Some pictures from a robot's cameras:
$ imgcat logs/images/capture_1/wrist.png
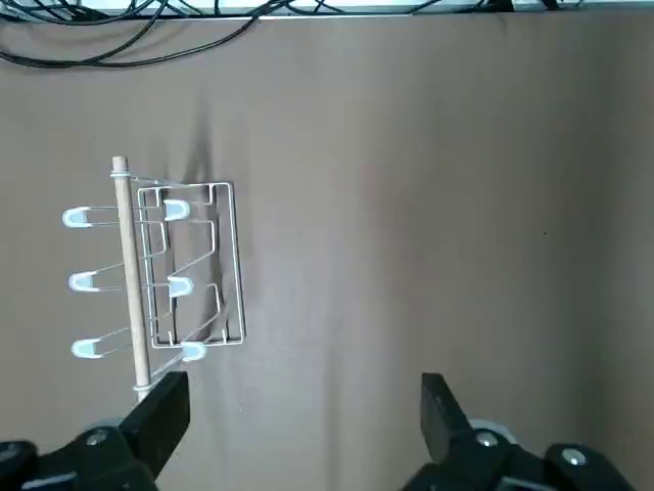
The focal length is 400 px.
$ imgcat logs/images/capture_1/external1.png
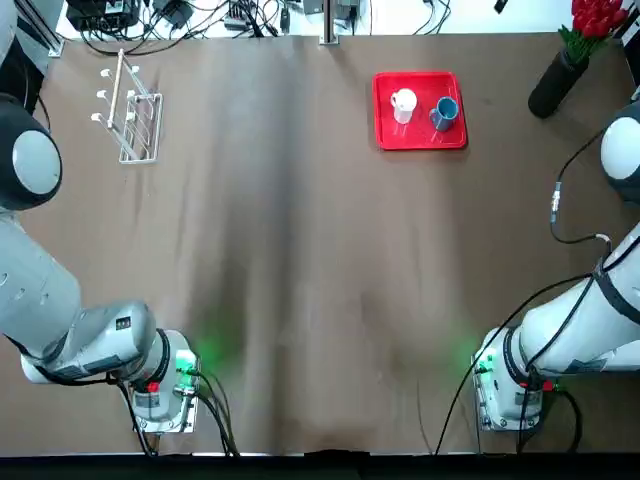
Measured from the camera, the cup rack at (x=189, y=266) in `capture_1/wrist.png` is 0.57 metres away.
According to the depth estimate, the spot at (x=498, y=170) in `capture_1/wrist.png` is 0.55 metres from the camera.
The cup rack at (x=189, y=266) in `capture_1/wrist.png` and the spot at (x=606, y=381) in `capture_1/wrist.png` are 0.62 metres apart.
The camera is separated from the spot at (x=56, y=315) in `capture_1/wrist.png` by 0.58 metres.
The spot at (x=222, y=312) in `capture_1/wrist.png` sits 0.57 metres from the camera.
